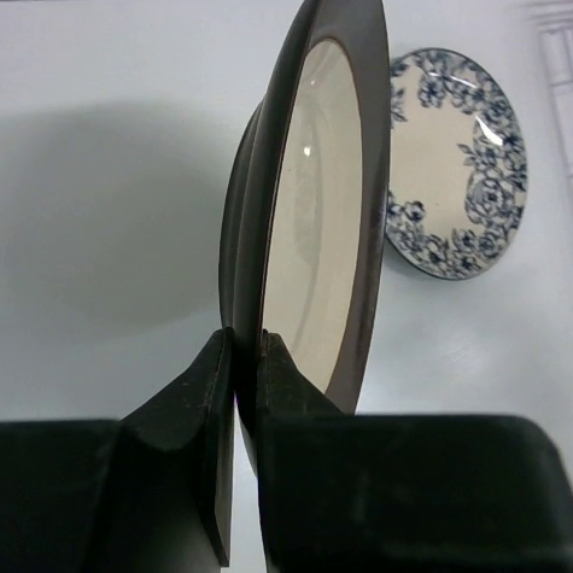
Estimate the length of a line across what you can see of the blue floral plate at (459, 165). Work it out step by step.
Physical size ≈ 21.7 cm
Opposite edges: (454, 279), (461, 55)
Size in pixels = √((461 - 454)² + (279 - 55)²) = 224 px
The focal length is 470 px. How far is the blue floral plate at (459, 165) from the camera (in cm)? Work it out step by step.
Distance = focal length · physical size / size in pixels = 470 · 21.7 / 224 = 45.5 cm
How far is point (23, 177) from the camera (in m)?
0.301
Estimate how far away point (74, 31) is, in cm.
31.4
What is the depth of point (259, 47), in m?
0.377
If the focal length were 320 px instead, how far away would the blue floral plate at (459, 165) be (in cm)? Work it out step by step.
Distance = focal length · physical size / size in pixels = 320 · 21.7 / 224 = 31.0 cm
